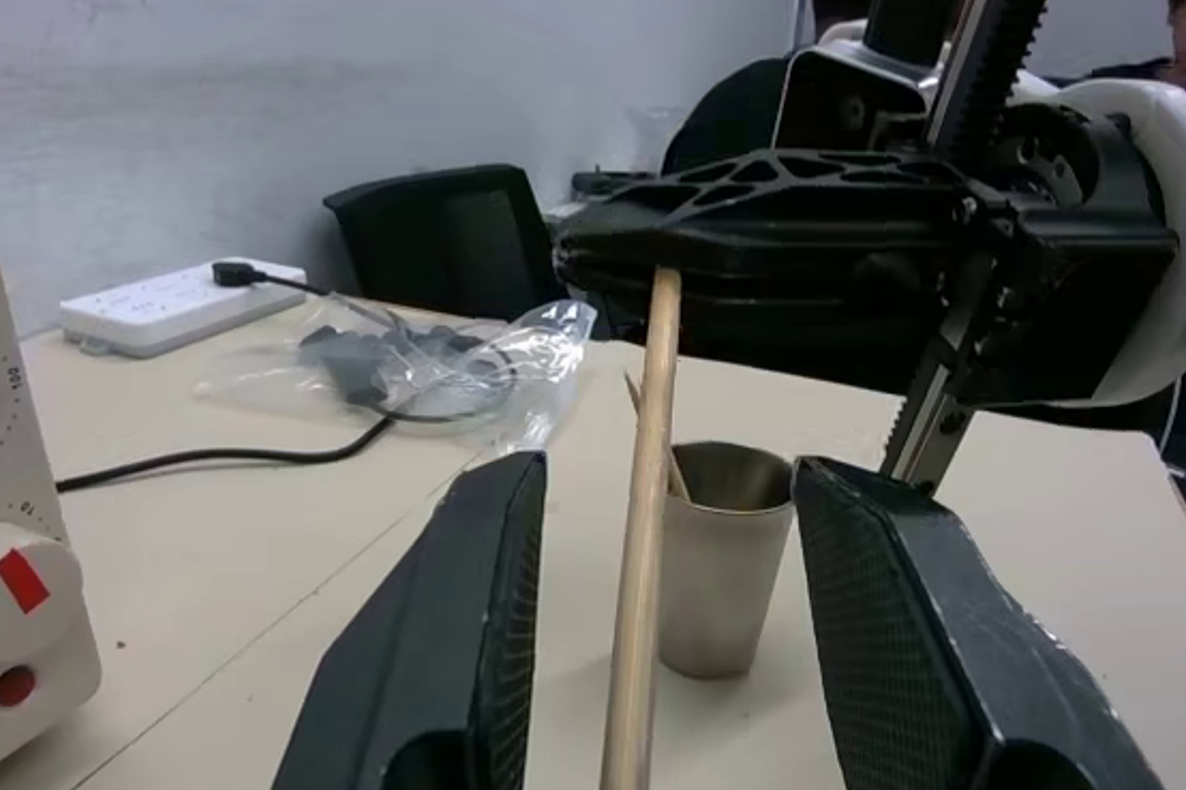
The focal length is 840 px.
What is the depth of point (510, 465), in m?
0.088
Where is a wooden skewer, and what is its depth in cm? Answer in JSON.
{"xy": [634, 624], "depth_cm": 9.4}
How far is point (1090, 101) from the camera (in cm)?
16.1
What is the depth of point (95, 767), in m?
0.276
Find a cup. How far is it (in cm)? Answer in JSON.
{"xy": [722, 559], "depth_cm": 31.4}
